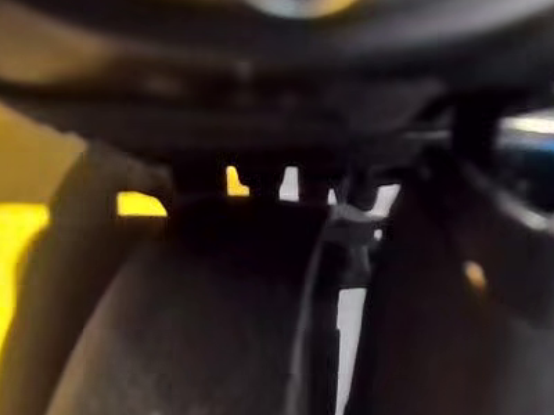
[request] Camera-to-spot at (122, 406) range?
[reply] 0.067 meters
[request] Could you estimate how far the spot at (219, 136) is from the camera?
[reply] 0.062 meters
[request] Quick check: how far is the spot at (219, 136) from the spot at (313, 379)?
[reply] 0.045 meters
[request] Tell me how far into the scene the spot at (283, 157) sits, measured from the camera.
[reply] 0.072 meters
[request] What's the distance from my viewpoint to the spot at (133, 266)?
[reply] 0.071 meters
